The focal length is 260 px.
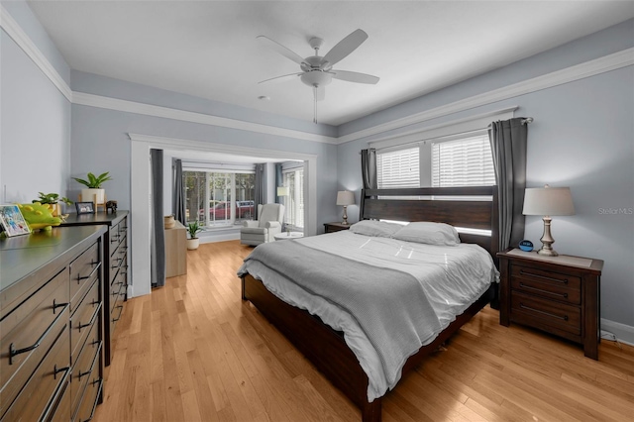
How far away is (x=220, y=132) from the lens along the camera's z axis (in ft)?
13.0

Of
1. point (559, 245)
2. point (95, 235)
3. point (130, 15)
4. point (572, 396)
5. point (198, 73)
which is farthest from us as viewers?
point (198, 73)

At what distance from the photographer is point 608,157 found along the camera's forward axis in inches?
92.0

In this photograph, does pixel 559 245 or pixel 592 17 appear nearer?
pixel 592 17

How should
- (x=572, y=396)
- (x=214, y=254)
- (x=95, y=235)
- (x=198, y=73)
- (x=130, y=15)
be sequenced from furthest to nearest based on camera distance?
1. (x=214, y=254)
2. (x=198, y=73)
3. (x=130, y=15)
4. (x=572, y=396)
5. (x=95, y=235)

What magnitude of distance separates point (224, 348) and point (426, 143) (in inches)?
138

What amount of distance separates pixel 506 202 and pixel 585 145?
0.80 m

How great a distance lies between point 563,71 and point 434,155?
1.46 meters

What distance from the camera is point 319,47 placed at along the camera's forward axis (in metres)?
2.49

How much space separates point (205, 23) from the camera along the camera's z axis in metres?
2.22

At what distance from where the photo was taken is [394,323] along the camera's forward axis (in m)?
1.63

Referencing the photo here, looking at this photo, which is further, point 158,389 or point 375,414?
point 158,389

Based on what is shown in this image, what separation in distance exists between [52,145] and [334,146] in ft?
13.3

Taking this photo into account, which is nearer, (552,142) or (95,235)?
(95,235)

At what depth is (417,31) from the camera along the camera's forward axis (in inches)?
91.3

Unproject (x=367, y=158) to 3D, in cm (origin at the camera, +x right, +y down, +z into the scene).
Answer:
(85, -90, 448)

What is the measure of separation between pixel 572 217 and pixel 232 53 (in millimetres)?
3732

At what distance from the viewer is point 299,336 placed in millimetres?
2105

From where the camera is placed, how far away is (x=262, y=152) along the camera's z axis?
4.32 meters

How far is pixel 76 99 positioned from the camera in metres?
3.01

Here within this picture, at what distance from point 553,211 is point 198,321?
3.49 m

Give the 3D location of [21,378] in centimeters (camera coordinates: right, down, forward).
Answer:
(-77, 44, 69)

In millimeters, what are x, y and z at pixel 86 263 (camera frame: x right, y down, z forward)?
(-1149, 264, 1312)
